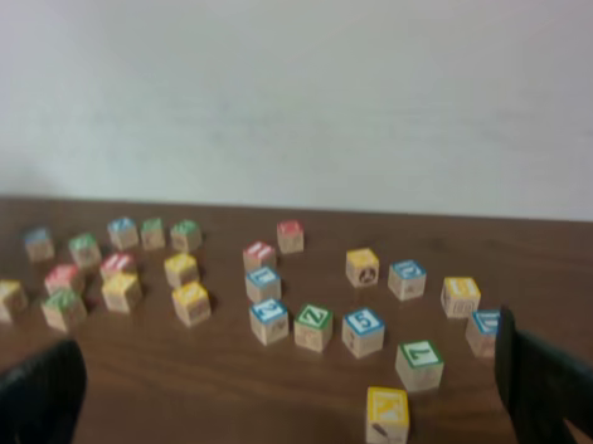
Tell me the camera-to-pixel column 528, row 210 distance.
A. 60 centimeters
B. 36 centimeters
A
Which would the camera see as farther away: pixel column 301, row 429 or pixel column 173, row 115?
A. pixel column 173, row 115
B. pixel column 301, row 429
A
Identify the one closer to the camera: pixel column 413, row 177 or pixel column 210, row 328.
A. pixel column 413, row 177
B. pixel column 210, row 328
B
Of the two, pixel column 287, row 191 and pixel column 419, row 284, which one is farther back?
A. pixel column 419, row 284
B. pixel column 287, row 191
B
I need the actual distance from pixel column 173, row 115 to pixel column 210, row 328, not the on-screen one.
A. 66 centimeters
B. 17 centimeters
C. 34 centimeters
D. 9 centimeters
C
